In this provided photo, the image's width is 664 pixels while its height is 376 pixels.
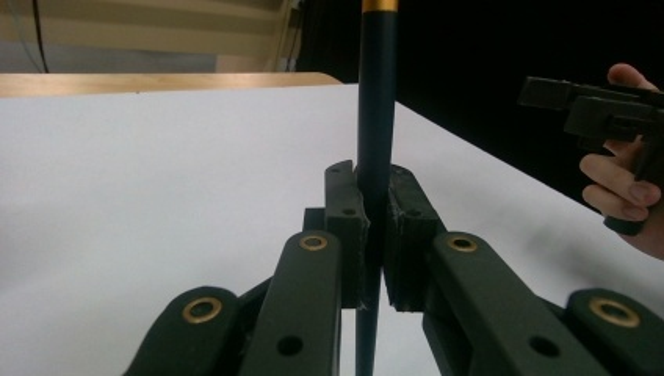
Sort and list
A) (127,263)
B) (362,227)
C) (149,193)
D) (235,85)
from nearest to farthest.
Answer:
(362,227)
(127,263)
(149,193)
(235,85)

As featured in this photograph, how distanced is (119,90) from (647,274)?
60.6cm

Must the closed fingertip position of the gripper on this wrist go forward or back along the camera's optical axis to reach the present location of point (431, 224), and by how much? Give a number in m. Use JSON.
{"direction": "back", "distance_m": 0.033}

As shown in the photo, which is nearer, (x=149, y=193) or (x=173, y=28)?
(x=149, y=193)

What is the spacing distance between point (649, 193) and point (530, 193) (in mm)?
186

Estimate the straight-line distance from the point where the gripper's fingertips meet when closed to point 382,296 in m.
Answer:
0.138

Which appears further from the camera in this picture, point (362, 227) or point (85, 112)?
point (85, 112)

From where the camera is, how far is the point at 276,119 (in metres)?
0.402

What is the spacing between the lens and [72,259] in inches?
7.23

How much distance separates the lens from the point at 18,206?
7.92 inches

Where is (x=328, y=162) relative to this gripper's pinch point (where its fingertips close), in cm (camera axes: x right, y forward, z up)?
(-1.3, 24.3, 2.9)

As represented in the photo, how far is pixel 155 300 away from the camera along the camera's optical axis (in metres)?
0.179

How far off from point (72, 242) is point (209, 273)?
0.078 m

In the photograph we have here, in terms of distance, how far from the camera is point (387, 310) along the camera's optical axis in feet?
0.715

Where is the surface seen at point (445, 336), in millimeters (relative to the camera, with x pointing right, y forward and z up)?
(23, 69, -30)

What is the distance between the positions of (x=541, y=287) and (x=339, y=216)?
28.2 cm

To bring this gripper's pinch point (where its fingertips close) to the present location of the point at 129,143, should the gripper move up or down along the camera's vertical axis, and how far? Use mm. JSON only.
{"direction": "up", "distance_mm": 39}

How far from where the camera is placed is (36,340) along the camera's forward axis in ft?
0.485

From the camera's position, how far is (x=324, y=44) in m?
1.433

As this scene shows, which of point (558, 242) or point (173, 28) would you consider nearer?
point (558, 242)

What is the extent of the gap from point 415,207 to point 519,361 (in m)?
0.042

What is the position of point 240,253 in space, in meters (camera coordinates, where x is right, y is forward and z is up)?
(-0.060, 0.222, -0.042)

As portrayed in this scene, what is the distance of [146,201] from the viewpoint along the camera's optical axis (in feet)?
0.770

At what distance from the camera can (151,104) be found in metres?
0.346

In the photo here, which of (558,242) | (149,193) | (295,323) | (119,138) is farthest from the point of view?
(558,242)

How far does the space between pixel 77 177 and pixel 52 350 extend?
0.129m

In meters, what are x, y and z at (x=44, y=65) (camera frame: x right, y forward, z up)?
(-1.011, 1.189, 0.433)
